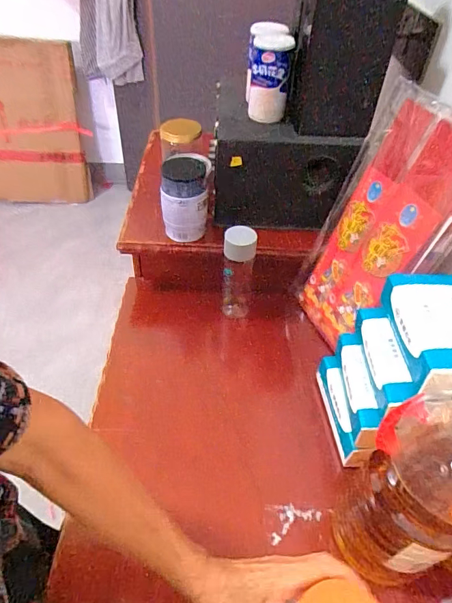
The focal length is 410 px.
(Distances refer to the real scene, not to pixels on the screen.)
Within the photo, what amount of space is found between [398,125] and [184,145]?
0.41 meters

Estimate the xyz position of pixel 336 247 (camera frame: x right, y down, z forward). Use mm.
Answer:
(195, -95, 724)

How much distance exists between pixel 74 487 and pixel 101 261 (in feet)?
5.43

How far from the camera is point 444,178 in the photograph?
54.2 centimetres

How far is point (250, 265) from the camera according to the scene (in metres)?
0.80

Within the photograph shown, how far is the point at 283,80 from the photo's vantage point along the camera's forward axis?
2.252ft

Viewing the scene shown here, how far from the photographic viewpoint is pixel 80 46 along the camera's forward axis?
1889mm

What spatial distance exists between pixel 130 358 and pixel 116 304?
93.6 centimetres

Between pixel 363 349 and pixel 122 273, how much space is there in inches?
56.57

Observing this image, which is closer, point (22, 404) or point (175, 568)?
point (22, 404)

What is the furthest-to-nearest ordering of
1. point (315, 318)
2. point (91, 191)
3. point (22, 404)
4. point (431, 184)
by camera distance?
point (91, 191) → point (315, 318) → point (431, 184) → point (22, 404)

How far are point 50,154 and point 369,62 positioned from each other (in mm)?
1824

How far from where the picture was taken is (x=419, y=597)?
19.08 inches

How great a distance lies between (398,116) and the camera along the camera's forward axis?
60.9 cm

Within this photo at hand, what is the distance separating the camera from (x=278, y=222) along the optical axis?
31.09 inches

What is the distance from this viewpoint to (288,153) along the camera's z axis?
715mm

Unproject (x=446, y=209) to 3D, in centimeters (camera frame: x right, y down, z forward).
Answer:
(28.6, -12.0, 53.6)

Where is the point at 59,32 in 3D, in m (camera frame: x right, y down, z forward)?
(-0.806, -1.304, 1.950)

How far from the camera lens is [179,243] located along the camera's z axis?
30.02 inches

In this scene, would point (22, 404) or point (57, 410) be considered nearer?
point (22, 404)

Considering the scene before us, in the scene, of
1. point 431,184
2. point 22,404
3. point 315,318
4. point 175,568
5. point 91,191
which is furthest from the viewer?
point 91,191

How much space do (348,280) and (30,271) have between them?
1.74m
